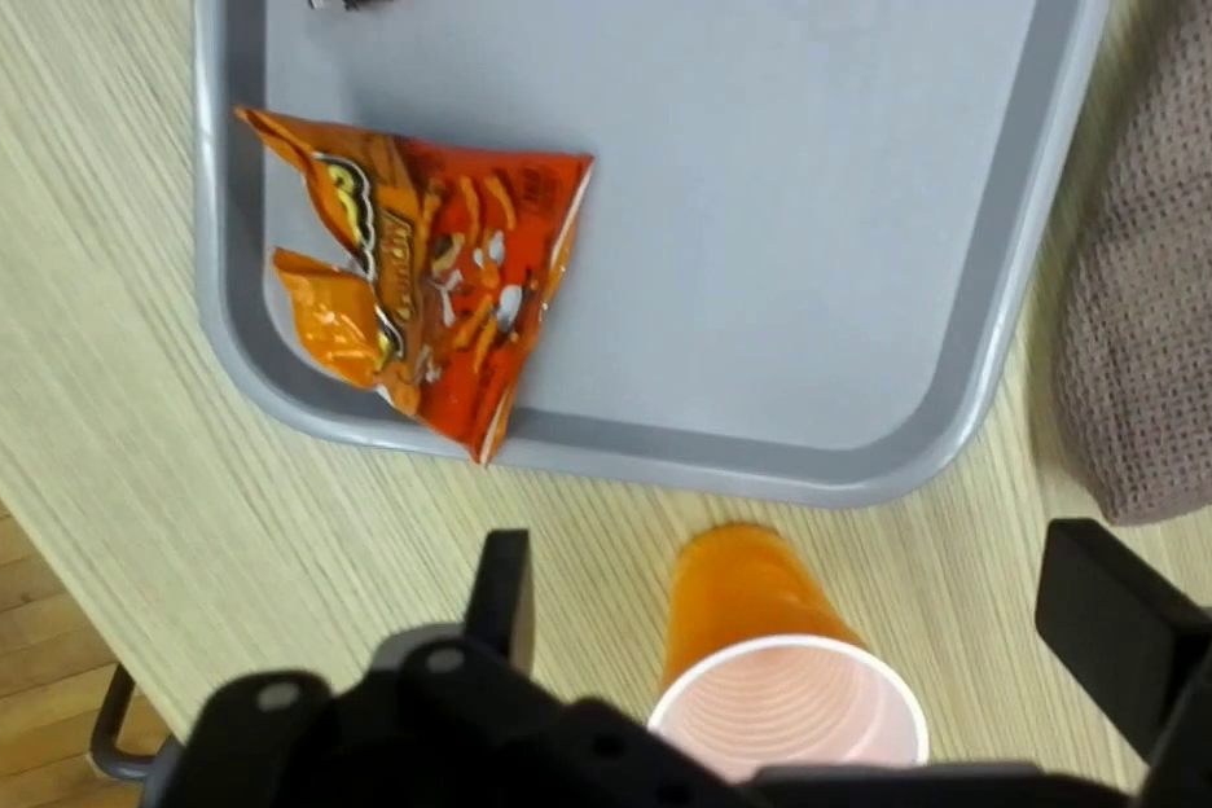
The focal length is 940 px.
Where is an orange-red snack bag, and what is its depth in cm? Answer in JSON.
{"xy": [448, 218], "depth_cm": 30.2}
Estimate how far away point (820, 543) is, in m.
0.409
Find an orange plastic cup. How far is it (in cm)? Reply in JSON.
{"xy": [782, 694], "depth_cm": 43.5}
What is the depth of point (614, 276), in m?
0.365
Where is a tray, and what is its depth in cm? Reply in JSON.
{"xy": [822, 137], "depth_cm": 34.6}
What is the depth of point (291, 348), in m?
0.374
